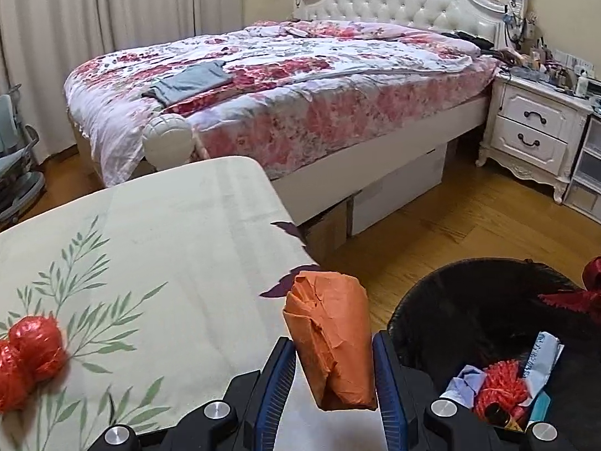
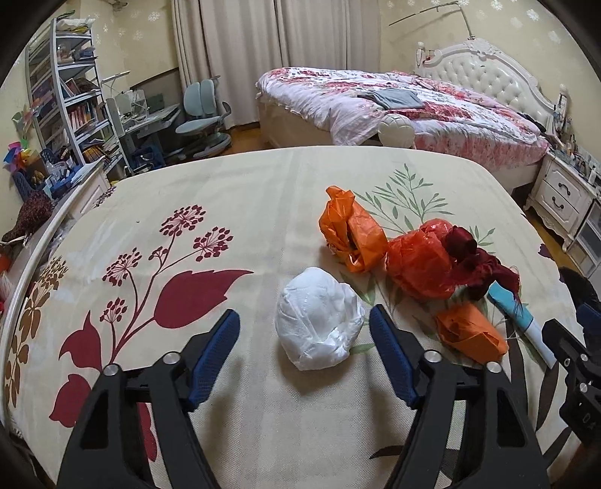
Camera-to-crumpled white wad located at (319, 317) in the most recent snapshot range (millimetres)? About 108 millimetres
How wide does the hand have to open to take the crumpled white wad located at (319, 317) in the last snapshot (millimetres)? About 47 millimetres
